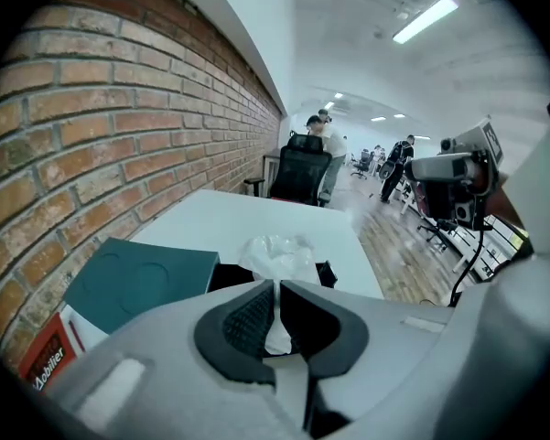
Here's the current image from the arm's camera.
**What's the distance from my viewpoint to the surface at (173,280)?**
14.8 centimetres.

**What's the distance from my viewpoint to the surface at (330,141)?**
201.4 centimetres.

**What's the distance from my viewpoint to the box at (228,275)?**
20.5 centimetres.

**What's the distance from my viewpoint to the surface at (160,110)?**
25.2 centimetres.

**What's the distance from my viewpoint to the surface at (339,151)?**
206.8 centimetres.

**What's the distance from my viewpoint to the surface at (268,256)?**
12.3 centimetres.

